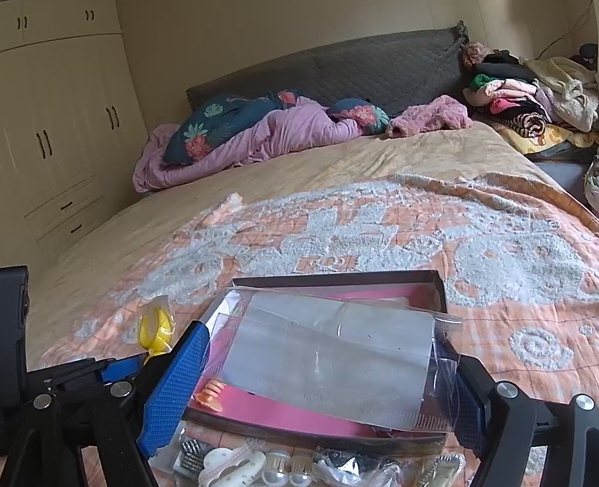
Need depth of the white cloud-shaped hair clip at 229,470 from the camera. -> Its depth is about 0.211 m.
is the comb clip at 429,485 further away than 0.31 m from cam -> No
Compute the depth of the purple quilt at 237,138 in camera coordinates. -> Maybe 1.550 m.
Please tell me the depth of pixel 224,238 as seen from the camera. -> 0.716 m.
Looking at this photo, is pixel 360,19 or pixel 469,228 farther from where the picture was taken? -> Pixel 360,19 is the more distant one.
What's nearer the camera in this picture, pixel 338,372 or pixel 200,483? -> That would be pixel 338,372.
